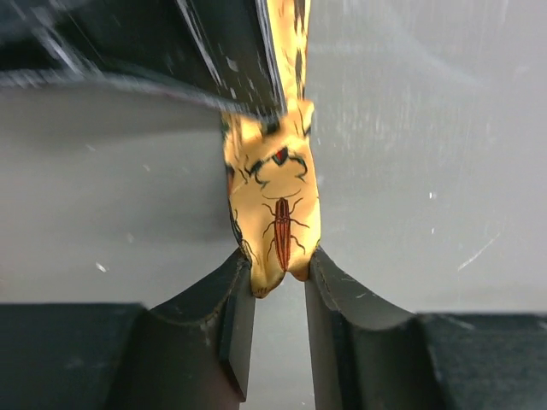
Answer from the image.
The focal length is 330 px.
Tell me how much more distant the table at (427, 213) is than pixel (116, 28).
Approximately 8.7 cm.
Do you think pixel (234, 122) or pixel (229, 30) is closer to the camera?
That would be pixel (229, 30).
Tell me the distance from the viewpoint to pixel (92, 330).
Maybe 3.3 cm.
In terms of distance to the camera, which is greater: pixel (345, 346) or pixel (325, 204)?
Pixel (325, 204), by depth.
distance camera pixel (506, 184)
About 19.0 cm from the camera.
